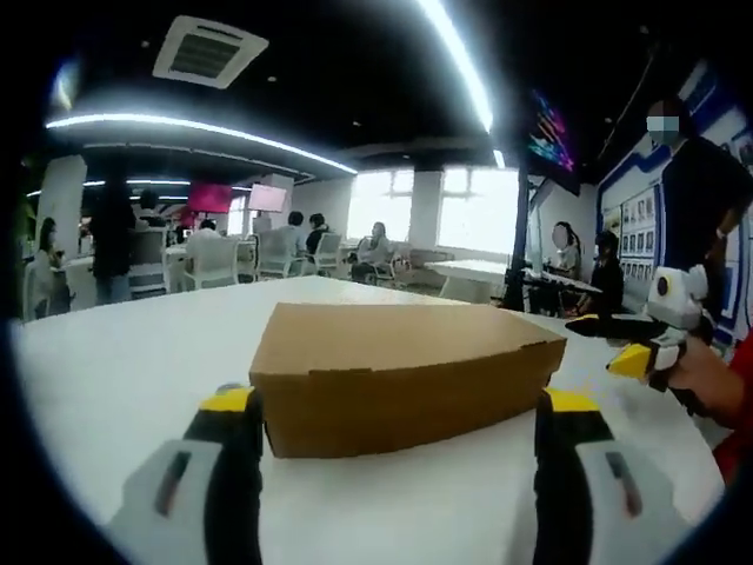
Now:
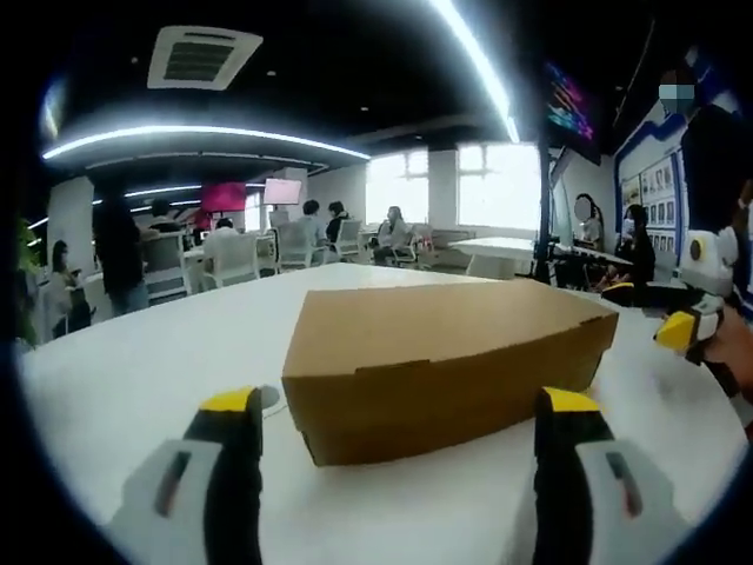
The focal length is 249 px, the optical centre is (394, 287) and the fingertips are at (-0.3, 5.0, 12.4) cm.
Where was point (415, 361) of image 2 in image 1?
[358, 369]
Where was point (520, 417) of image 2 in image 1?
[474, 425]
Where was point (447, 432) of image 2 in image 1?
[403, 435]
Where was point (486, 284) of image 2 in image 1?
[449, 306]
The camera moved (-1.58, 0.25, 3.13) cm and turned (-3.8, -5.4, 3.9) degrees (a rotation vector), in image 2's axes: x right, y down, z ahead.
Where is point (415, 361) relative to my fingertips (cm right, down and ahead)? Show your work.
In image 1: (358, 369)
Lens distortion: too large to triangulate
Depth by eye ~ 13.0 cm
Right of the camera ~ 1.2 cm
Down from the camera ~ 4.0 cm
Offset = (right, down, depth) - fingertips = (1.2, 4.0, 13.0) - (-0.3, 5.0, 12.4) = (1.5, -1.0, 0.6) cm
Would the fingertips close on that exact spot? maybe
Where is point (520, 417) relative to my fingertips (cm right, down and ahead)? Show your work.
In image 1: (474, 425)
Lens distortion: too large to triangulate
Depth by eye ~ 17.9 cm
Right of the camera ~ 11.3 cm
Down from the camera ~ 11.6 cm
Offset = (right, down, depth) - fingertips = (11.3, 11.6, 17.9) - (-0.3, 5.0, 12.4) = (11.6, 6.6, 5.5) cm
Would the fingertips close on that exact spot? no
